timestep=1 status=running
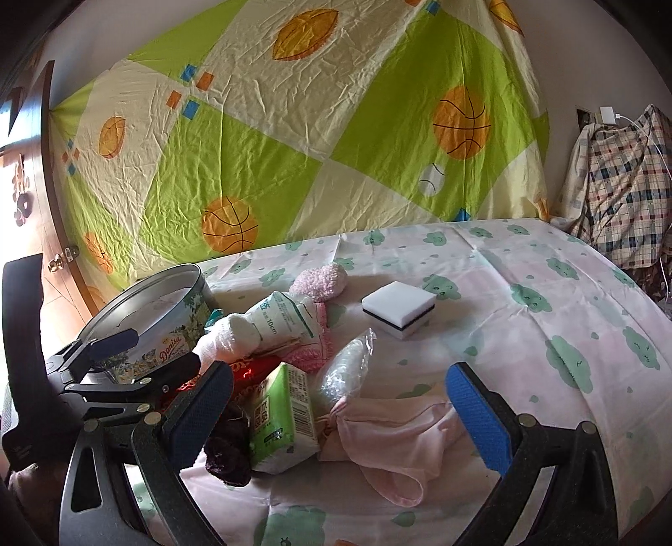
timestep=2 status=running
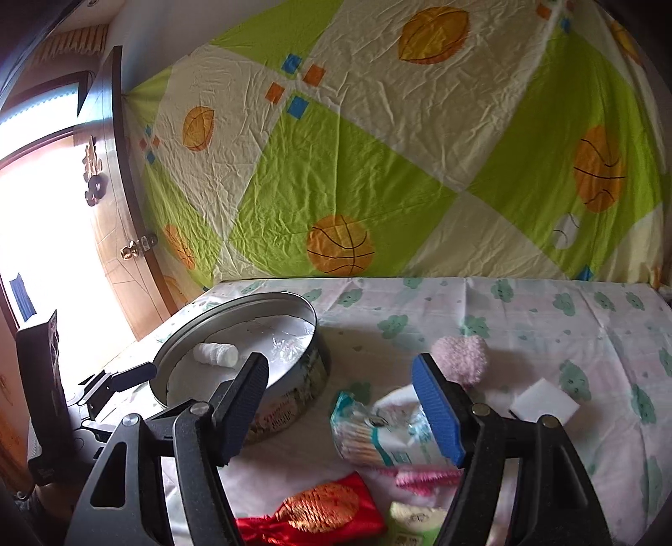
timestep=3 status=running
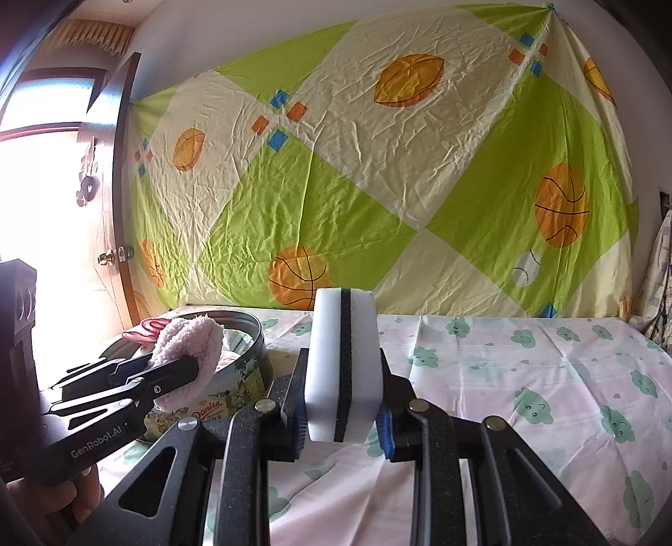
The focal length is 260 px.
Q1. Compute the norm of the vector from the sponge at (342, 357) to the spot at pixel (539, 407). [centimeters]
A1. 25.7 centimeters

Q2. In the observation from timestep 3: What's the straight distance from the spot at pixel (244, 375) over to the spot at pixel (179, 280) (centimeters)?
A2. 57.4 centimeters

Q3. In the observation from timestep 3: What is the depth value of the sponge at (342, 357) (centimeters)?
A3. 9.0 centimeters

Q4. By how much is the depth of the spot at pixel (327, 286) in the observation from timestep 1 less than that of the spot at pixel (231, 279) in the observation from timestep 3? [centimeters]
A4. 29.3 centimeters

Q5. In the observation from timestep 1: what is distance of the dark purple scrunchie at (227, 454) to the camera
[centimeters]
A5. 11.8 centimeters

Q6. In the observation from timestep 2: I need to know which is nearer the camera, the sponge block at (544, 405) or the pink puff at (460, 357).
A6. the sponge block

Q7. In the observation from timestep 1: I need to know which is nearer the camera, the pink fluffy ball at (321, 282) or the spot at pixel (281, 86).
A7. the pink fluffy ball at (321, 282)

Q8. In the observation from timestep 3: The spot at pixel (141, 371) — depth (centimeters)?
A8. 14.1 centimeters

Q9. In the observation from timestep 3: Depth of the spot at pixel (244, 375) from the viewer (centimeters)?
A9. 25.3 centimeters

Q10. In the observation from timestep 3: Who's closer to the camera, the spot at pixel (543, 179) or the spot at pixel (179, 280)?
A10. the spot at pixel (543, 179)

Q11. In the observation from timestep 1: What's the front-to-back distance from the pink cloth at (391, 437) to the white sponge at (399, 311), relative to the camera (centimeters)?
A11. 10.0 centimeters

